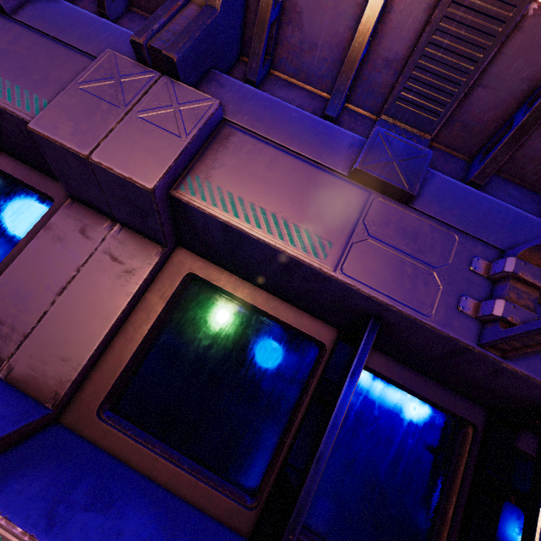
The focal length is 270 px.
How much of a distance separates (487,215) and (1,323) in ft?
10.6

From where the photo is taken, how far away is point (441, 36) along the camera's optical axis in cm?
160

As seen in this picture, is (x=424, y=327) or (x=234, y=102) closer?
(x=424, y=327)

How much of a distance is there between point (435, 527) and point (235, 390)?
160 centimetres

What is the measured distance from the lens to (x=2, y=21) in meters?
1.98

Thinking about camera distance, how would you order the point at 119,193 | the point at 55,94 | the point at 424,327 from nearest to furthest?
1. the point at 424,327
2. the point at 119,193
3. the point at 55,94

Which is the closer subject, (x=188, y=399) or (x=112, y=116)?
(x=112, y=116)

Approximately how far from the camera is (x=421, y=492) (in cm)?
189

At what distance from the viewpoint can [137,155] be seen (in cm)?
156

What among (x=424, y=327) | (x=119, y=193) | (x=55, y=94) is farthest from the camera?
(x=55, y=94)

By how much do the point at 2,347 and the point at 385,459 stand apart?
2.69 meters

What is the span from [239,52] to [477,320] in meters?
2.56

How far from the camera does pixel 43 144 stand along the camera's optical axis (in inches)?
64.8

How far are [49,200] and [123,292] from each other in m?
1.29

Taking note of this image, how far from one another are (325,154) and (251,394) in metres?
1.78

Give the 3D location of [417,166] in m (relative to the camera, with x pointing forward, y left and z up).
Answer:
(1.69, -0.91, 0.65)

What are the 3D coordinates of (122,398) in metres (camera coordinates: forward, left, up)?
(1.95, 1.06, -0.92)

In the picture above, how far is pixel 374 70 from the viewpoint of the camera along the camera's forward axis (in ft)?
6.29

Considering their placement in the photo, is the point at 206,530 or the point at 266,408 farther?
the point at 266,408

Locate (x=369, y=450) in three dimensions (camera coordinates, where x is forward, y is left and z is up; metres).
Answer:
(1.95, -0.72, -1.30)

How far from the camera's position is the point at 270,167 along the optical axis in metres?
1.75

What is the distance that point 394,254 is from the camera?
1625 millimetres

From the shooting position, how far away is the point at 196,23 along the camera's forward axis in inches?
66.1
